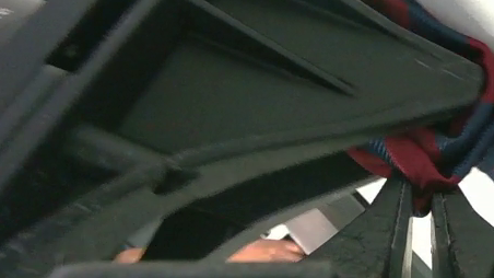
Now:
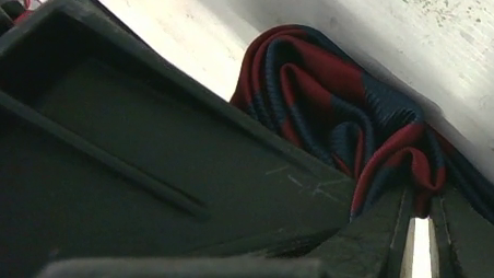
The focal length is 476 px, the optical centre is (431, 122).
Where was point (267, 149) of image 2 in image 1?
moved
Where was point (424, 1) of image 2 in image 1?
out of view
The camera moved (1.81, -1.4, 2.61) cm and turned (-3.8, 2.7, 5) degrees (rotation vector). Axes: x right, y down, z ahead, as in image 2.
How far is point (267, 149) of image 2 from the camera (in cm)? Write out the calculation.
In image 1: it moved, so can't triangulate
Estimated depth ≈ 11.7 cm
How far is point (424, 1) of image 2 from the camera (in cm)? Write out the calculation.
In image 1: out of view, so can't triangulate
Estimated depth ≈ 9.6 cm
